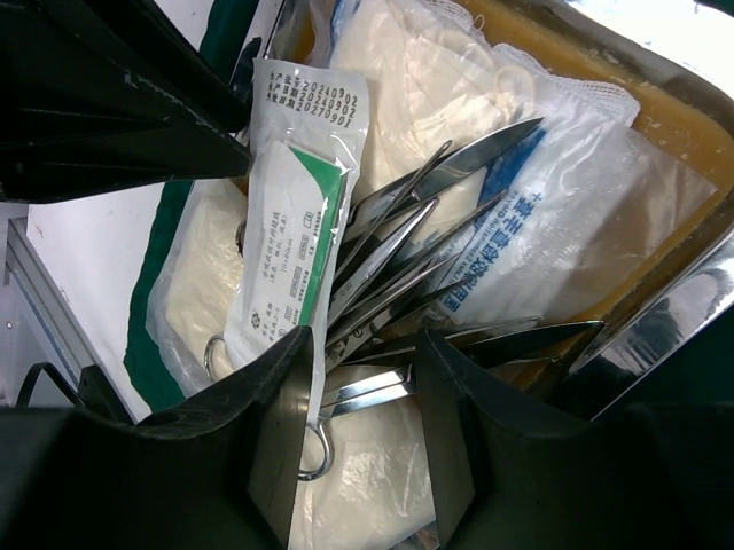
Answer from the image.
**If I wanted my jaws lined up with the small white packet near (310, 111), how far would I slide sideways in millimeters? A rough figure will do.**
About 15 mm to the left.

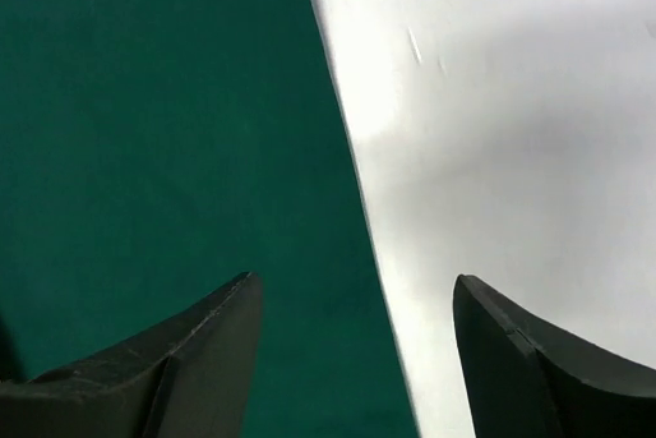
**If I wanted my jaws lined up with the green cloth near (151, 146), how far would I slide sideways in millimeters? A rough figure will do.**
About 93 mm to the left.

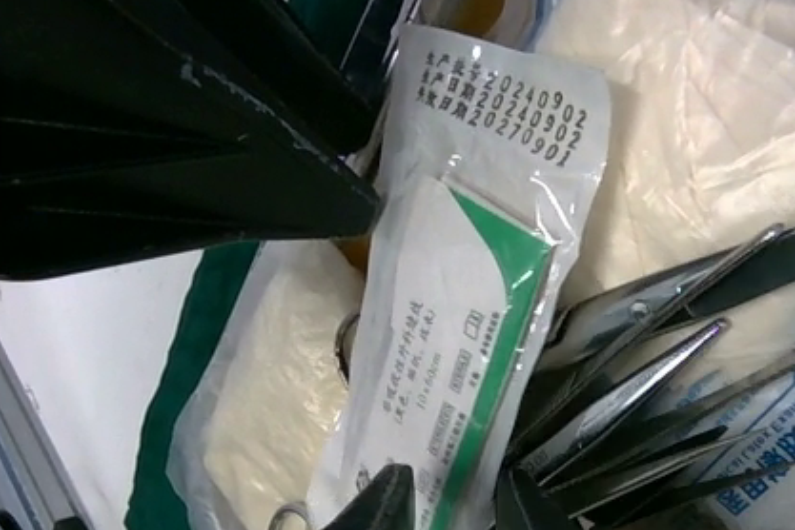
**If I wanted my jaws lined up with the small white packet near (494, 142), how far would I slide sideways in millimeters? A rough figure will do.**
About 10 mm to the right.

